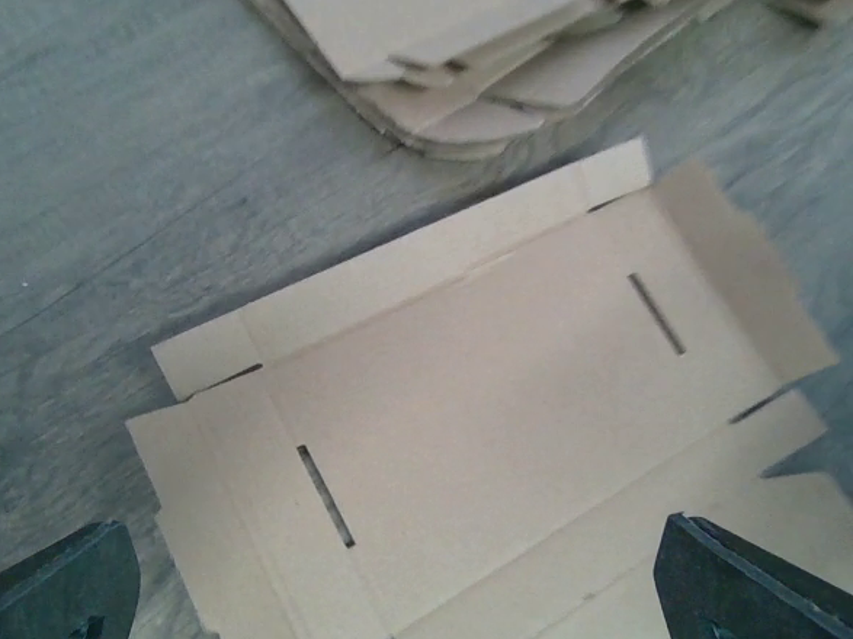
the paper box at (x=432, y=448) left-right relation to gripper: Right
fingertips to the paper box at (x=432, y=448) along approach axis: 0.153 meters
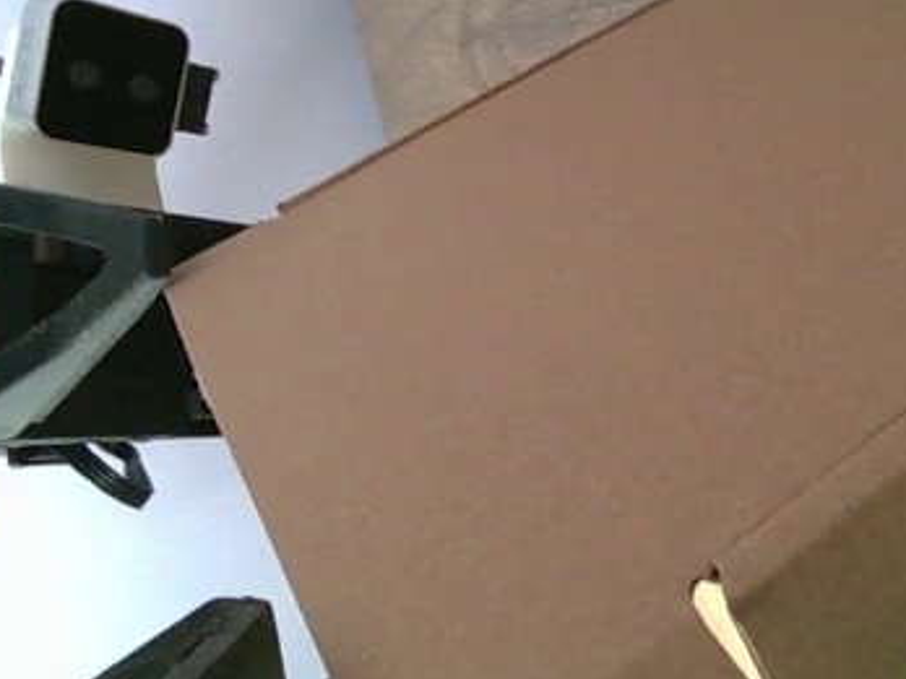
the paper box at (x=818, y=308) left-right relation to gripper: Right
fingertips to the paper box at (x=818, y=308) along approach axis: 0.025 meters
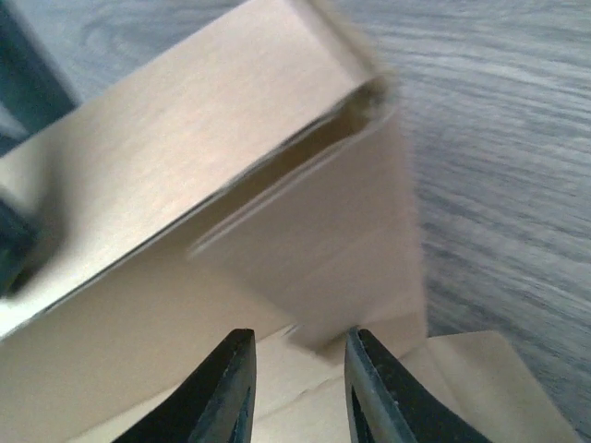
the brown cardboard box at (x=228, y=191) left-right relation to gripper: Left
